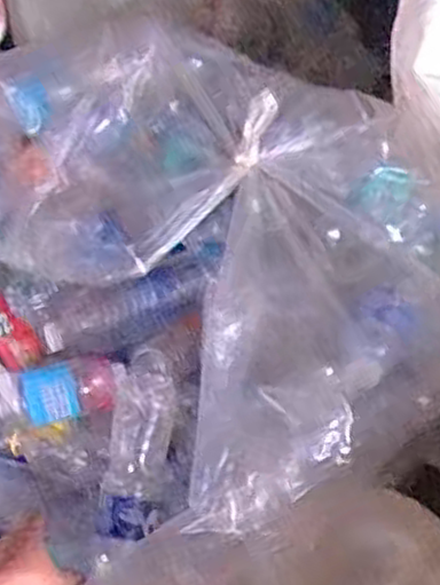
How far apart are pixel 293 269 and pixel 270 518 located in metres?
0.248

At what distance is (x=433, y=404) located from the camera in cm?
76.9

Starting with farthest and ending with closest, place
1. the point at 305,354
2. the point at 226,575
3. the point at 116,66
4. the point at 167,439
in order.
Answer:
the point at 116,66 → the point at 167,439 → the point at 305,354 → the point at 226,575

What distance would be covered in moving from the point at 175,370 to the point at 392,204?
283 millimetres

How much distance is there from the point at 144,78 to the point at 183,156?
0.096 meters

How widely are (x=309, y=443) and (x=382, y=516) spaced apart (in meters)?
0.105

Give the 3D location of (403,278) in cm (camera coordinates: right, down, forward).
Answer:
(17.8, -1.2, 80.0)

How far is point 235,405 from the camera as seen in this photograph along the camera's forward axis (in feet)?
2.326

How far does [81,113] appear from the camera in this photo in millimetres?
957

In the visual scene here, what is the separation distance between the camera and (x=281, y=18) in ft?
4.764

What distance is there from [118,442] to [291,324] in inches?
8.04

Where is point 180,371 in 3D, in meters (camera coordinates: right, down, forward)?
(-0.043, 0.088, 0.894)

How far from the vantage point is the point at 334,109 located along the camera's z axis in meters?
0.860

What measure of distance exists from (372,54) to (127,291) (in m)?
0.772

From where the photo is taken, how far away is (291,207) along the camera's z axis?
84.3 cm

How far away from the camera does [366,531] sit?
72.8 centimetres

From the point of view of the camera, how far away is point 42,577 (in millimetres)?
656

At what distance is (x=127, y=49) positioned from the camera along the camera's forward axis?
97.5 centimetres

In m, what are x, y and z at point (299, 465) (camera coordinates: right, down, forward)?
(0.070, 0.152, 0.707)

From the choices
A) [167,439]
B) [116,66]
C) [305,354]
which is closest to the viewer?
[305,354]

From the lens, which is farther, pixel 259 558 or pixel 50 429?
pixel 50 429

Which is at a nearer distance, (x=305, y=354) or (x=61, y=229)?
(x=305, y=354)
